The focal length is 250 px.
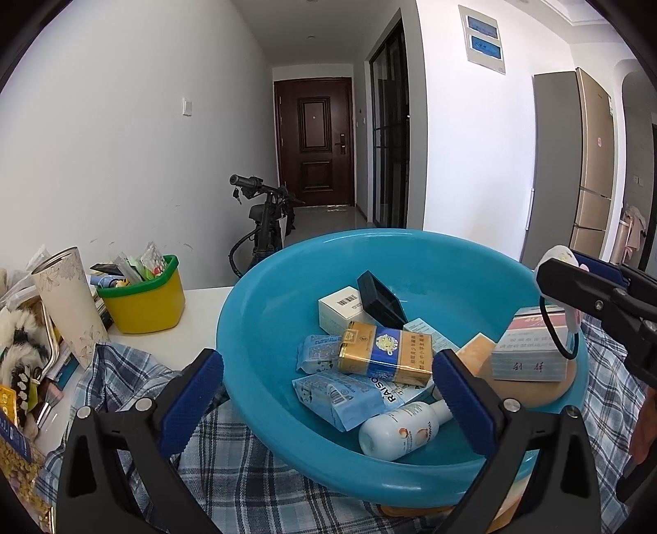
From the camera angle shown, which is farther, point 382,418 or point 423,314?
point 423,314

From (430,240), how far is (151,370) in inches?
15.76

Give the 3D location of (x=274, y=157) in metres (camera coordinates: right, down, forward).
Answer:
(-0.810, -1.802, 3.416)

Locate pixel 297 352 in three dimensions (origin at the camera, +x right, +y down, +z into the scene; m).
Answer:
(-0.034, 0.083, 0.270)

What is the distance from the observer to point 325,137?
355.2 cm

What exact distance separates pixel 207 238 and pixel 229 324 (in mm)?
1265

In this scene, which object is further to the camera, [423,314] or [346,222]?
[346,222]

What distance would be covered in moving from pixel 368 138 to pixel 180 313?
315.1 cm

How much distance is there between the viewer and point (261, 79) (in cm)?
228.9

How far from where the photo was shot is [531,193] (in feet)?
4.386

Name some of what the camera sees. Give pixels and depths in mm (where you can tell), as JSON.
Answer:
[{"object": "gold cigarette pack", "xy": [386, 358], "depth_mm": 210}, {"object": "paper cup", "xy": [67, 304]}, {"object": "blue basin", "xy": [262, 328], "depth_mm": 231}, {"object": "yellow tub", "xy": [141, 304], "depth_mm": 285}]

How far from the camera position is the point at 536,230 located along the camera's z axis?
1374mm

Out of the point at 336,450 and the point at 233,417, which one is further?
the point at 233,417

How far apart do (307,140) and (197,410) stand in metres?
4.139

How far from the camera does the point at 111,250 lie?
0.536m

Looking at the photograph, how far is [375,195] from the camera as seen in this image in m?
3.158

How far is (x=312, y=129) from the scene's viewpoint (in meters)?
3.476

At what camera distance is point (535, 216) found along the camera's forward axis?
4.453 feet
